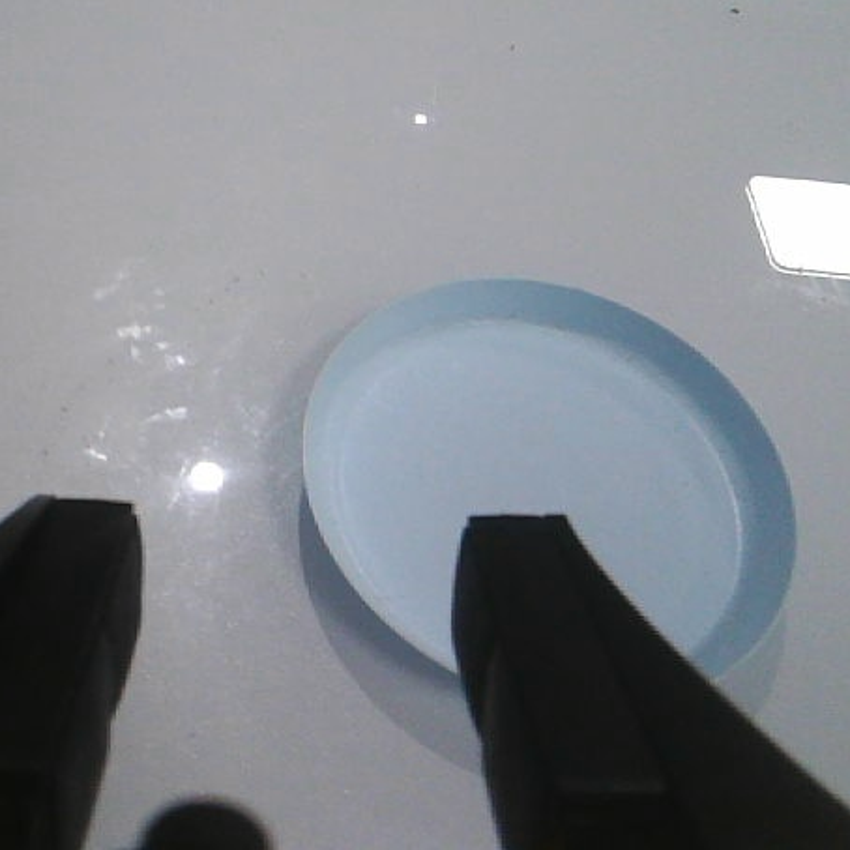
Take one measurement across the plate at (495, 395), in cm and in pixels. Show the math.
True size: about 18.7 cm
Opposite edges: (304, 469), (787, 483)
Size in the image = sqrt((787 - 304)^2 + (483 - 469)^2) = 483 px
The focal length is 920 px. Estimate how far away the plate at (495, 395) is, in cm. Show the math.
Depth = focal length * true size / size in the image = 920 * 18.7 / 483 = 35.6 cm
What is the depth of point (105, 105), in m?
0.48
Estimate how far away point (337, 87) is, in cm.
51.0
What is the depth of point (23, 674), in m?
0.09
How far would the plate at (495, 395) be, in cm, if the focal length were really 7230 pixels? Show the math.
Depth = focal length * true size / size in the image = 7230 * 18.7 / 483 = 279.9 cm
